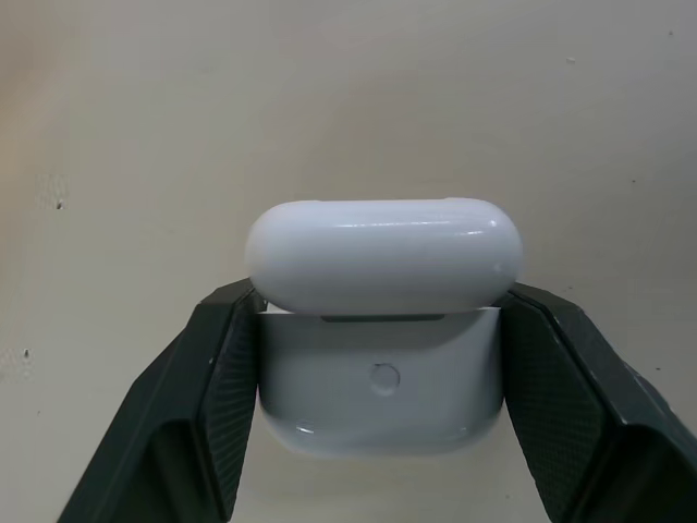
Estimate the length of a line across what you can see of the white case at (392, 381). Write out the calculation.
Real size ≈ 4.8 cm
Endpoints: (259, 384), (500, 380)
Size in pixels = √((500 − 259)² + (384 − 380)²) = 241 px
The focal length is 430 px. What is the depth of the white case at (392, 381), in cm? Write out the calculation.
Depth = focal length × real size / size in pixels = 430 × 4.8 / 241 = 8.6 cm
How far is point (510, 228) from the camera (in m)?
0.074
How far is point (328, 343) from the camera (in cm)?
8.3
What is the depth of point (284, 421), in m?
0.085
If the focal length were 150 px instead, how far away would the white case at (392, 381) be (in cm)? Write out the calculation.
Depth = focal length × real size / size in pixels = 150 × 4.8 / 241 = 3.0 cm
